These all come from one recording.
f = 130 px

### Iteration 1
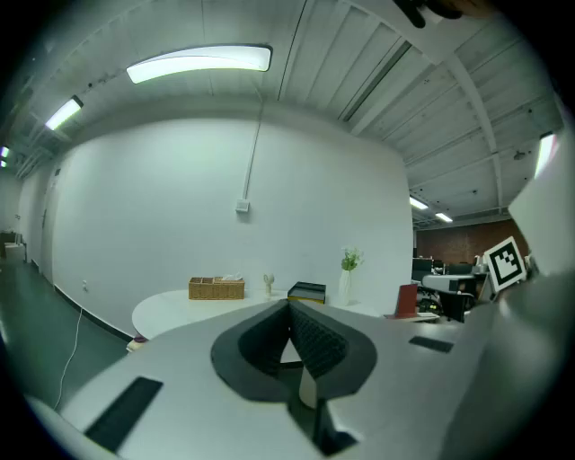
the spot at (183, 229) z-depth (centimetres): 87.2
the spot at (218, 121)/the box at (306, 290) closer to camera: box at (306, 290)
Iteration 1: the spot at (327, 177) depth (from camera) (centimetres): 116.8

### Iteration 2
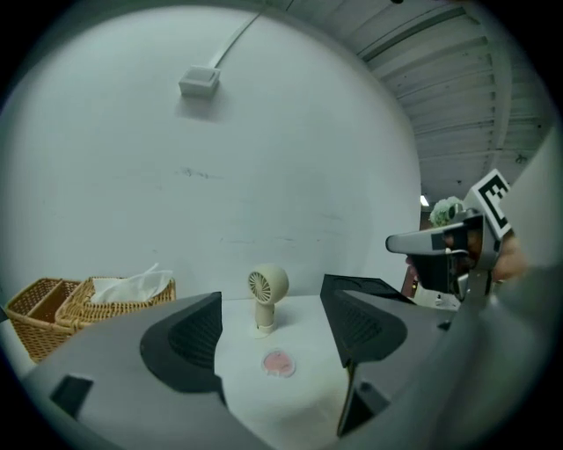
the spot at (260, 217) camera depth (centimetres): 34.7
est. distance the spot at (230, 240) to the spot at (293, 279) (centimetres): 22.8
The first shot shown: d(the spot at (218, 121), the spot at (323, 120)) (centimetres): 113.2
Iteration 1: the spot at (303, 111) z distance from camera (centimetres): 123.7
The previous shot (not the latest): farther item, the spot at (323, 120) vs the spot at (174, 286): spot at (323, 120)
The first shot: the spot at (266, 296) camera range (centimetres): 80.5
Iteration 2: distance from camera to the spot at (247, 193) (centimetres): 32.7
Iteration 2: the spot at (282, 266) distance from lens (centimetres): 38.5
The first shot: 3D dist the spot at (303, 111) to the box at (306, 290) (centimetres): 178.1
